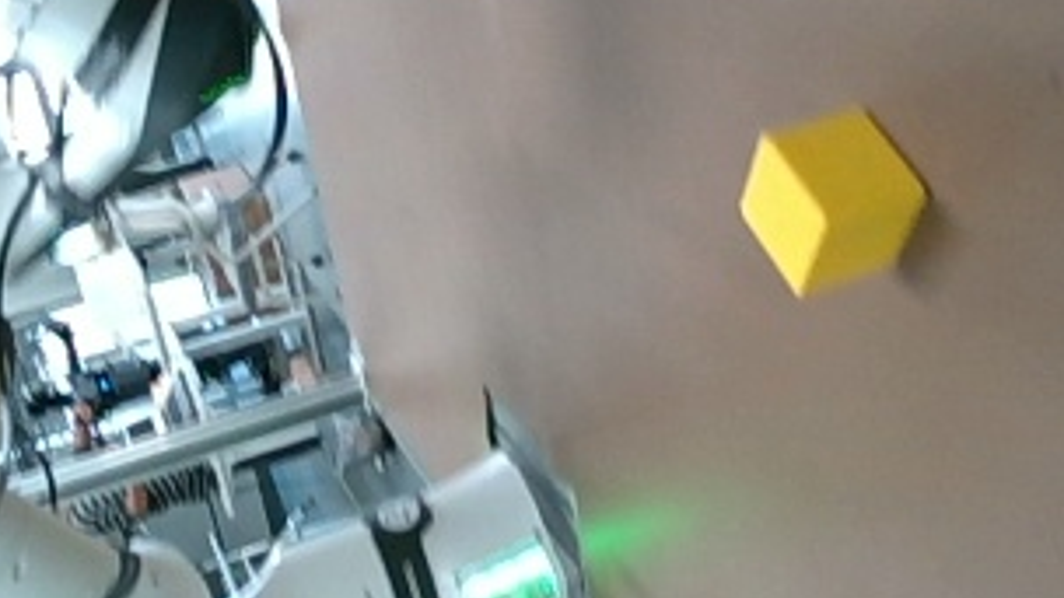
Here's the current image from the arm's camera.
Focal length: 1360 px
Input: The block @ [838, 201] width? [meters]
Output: 0.064
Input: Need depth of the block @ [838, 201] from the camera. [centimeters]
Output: 52.8
